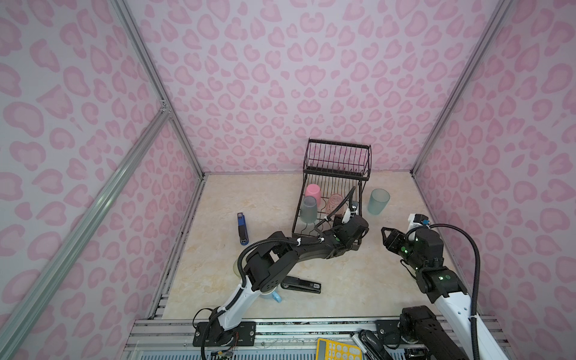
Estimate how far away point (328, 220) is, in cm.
77.7
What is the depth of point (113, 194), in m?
0.655
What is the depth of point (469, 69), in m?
0.833
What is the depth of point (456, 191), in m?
0.969
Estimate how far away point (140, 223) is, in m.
0.819
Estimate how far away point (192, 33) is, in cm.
77.4
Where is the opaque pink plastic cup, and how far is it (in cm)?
(313, 190), 99.0 cm
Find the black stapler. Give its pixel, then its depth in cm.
(287, 282), 80.6 cm
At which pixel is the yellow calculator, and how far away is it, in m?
(324, 346), 0.711 m
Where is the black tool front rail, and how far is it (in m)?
(373, 346), 0.678 m
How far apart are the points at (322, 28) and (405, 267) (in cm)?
82.8
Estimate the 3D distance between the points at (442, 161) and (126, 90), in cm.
130.5
